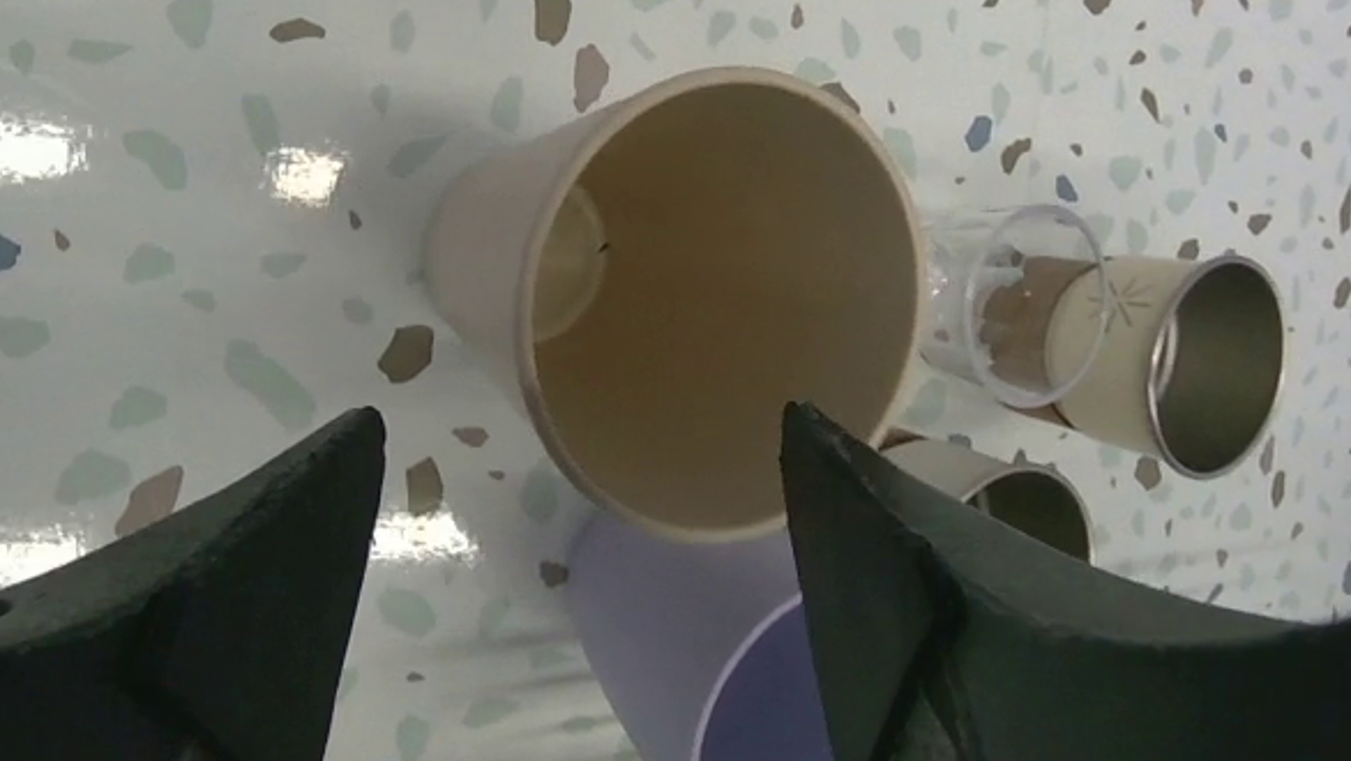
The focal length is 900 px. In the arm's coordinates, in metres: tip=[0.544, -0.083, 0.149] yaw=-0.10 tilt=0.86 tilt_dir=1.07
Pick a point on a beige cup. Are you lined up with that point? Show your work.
Beige cup: pixel (690, 261)
Spot straight below the gripper: (417, 324)
Error right in the picture ~ 0.063 m
Error up in the picture ~ 0.020 m
Picture right, in the arm's axes = (cos(yaw), sin(yaw)) = (cos(-0.10), sin(-0.10)) = (0.995, -0.100)
Picture up, in the arm's axes = (-sin(yaw), cos(yaw)) = (0.100, 0.995)
Move = error right * picture right + error up * picture up = 0.063 * (0.995, -0.100) + 0.020 * (0.100, 0.995) = (0.065, 0.014) m
Target = tip + move = (0.544, -0.083) + (0.065, 0.014) = (0.609, -0.069) m
Distance to move = sqrt(0.065**2 + 0.014**2) = 0.066 m
Lined up (within 0.02 m)? 0.066 >= 0.02, so no
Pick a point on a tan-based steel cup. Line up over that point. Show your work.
Tan-based steel cup: pixel (1027, 494)
Spot straight below the gripper: (417, 324)
Error right in the picture ~ 0.179 m
Error up in the picture ~ -0.055 m
Picture right, in the arm's axes = (cos(yaw), sin(yaw)) = (cos(-0.10), sin(-0.10)) = (0.995, -0.100)
Picture up, in the arm's axes = (-sin(yaw), cos(yaw)) = (0.100, 0.995)
Move = error right * picture right + error up * picture up = 0.179 * (0.995, -0.100) + (-0.055) * (0.100, 0.995) = (0.173, -0.073) m
Target = tip + move = (0.544, -0.083) + (0.173, -0.073) = (0.717, -0.156) m
Distance to move = sqrt(0.173**2 + (-0.073)**2) = 0.188 m
Lined up already (within 0.02 m)? 0.188 >= 0.02, so no
